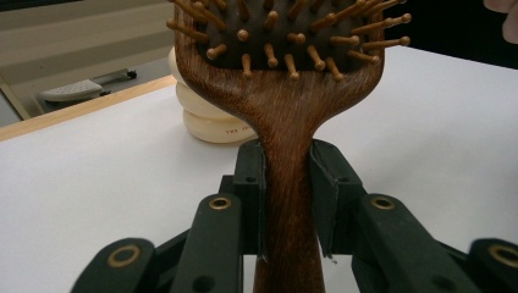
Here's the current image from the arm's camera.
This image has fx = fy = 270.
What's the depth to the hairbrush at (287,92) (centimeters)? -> Maybe 8.2 centimeters.
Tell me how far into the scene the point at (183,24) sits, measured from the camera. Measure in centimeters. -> Roughly 8.2 centimeters from the viewpoint.
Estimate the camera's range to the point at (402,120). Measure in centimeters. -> 31.3 centimeters, roughly.
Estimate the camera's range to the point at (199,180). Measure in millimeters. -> The depth is 254 millimeters.
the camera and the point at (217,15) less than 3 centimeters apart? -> No
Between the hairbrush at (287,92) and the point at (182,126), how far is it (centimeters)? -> Around 26.8 centimeters, point to point.
